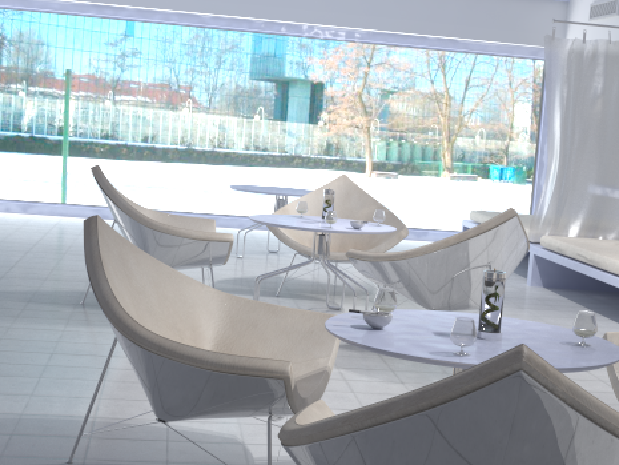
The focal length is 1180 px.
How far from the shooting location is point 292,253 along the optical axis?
9.68 meters

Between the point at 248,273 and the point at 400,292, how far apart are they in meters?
2.56

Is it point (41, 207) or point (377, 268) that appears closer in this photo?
point (377, 268)

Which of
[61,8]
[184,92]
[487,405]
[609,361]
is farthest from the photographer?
[184,92]

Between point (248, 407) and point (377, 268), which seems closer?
point (248, 407)

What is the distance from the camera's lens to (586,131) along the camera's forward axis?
8.75 m

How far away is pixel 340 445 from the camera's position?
210 centimetres

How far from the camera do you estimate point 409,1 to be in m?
11.3

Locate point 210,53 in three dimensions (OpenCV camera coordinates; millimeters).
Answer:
(-1066, -1936, 12898)

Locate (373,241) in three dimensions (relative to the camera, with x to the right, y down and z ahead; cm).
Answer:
(41, 6, 761)

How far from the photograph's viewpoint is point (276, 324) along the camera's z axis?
3.83 meters

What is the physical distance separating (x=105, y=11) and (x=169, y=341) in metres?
8.53

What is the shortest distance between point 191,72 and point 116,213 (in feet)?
22.3

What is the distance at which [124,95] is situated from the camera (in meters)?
12.8

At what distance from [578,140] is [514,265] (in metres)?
3.12

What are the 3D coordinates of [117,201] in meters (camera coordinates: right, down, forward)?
(-1.00, -0.16, 6.21)

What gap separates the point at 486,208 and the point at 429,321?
1013 cm

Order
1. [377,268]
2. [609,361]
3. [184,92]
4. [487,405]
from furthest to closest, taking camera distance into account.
[184,92] > [377,268] > [609,361] > [487,405]

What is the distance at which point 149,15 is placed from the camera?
36.7 feet

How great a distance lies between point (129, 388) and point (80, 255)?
13.3ft

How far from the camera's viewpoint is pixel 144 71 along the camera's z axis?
12.8 metres

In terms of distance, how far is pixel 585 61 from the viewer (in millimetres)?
8697

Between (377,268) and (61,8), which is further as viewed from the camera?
(61,8)
